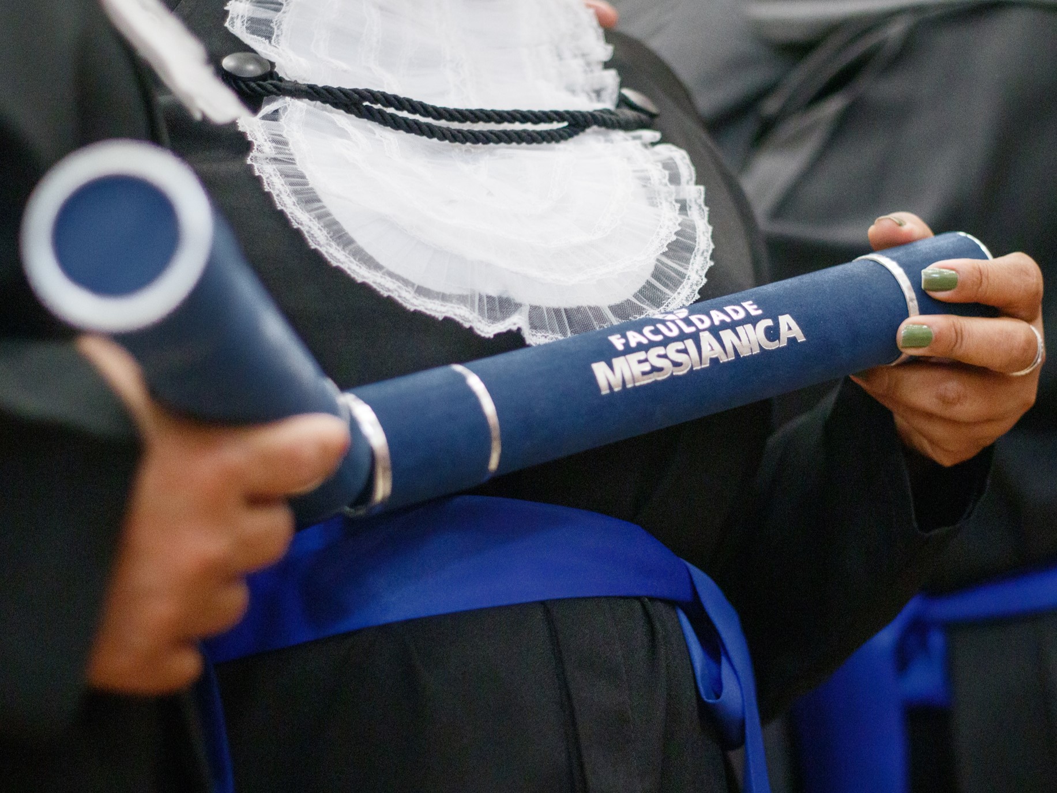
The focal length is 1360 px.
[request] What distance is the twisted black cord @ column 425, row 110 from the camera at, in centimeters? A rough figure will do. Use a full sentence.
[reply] In this image, the depth of the twisted black cord @ column 425, row 110 is roughly 56 centimeters.
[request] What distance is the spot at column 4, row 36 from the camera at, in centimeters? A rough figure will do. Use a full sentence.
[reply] In this image, the depth of the spot at column 4, row 36 is roughly 42 centimeters.
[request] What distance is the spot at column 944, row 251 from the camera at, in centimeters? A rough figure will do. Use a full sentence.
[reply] In this image, the depth of the spot at column 944, row 251 is roughly 57 centimeters.
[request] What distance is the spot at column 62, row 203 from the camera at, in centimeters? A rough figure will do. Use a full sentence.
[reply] In this image, the depth of the spot at column 62, row 203 is roughly 37 centimeters.
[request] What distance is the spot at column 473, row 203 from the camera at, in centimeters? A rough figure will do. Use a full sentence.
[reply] In this image, the depth of the spot at column 473, row 203 is roughly 55 centimeters.
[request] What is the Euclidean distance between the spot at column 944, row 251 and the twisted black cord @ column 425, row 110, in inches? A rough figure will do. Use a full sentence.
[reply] The actual distance between the spot at column 944, row 251 and the twisted black cord @ column 425, row 110 is close to 9 inches.
